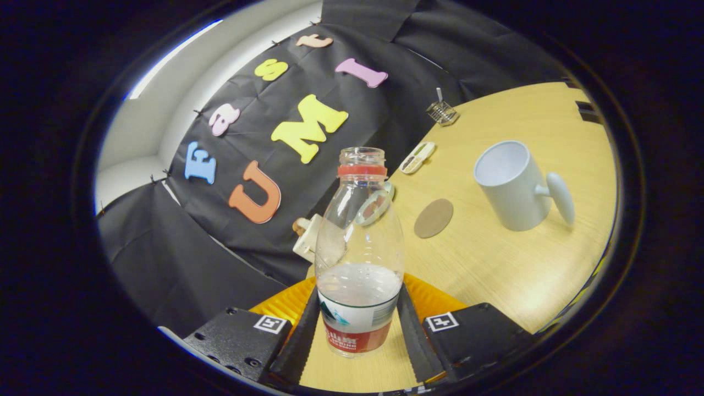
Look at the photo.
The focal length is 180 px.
farther of the point at (295,181) and the point at (356,153)	The point at (295,181).
farther of the point at (231,221) and the point at (414,200)	The point at (231,221).
farther of the point at (387,308) and the point at (245,201)	The point at (245,201).
the point at (287,316) distance from lens	7.6 centimetres.
Distance (the point at (387,308), the point at (245,201))	95.2 centimetres.
3D dist the point at (295,181) to the point at (231,221)	47.7 centimetres.
